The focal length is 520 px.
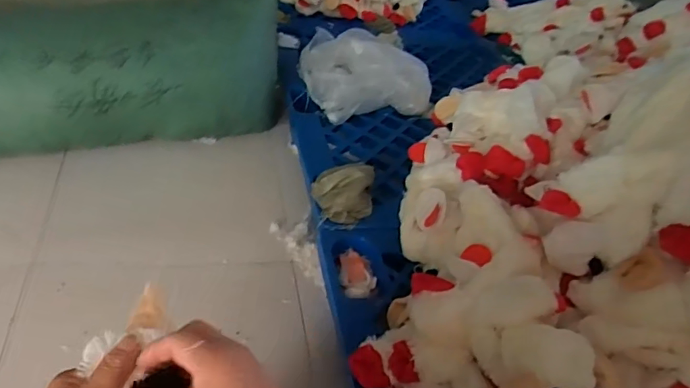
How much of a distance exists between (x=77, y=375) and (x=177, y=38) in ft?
3.933

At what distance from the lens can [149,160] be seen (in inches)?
60.13

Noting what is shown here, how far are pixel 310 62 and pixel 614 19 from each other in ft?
4.609

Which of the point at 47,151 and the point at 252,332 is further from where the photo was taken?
the point at 47,151

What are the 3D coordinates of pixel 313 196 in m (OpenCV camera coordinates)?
(-0.079, 0.006, 1.304)

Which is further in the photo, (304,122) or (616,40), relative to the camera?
(616,40)

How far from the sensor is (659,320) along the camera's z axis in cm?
86.9

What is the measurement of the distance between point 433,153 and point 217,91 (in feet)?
2.132

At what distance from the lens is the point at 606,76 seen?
1.481 m

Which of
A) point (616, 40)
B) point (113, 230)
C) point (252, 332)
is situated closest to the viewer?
point (252, 332)

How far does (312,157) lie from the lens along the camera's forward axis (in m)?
1.558

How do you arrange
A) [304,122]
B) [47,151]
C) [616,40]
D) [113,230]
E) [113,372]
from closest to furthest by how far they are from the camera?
1. [113,372]
2. [113,230]
3. [47,151]
4. [304,122]
5. [616,40]

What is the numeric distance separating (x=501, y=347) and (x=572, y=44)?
1.781 metres

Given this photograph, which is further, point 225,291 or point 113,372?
point 225,291

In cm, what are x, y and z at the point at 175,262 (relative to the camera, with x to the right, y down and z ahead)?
(-40.6, 16.5, 125.1)

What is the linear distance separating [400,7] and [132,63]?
1.495m

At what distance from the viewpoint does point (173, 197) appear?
1.416 metres

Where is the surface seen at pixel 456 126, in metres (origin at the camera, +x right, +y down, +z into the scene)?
(0.297, -0.179, 1.386)

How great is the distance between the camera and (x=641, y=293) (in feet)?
2.949

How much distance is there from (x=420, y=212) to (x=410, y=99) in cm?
61.0

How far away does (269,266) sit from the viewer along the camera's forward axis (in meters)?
1.297

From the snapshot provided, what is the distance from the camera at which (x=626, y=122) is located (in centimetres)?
106.4

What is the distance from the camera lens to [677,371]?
84.8 cm
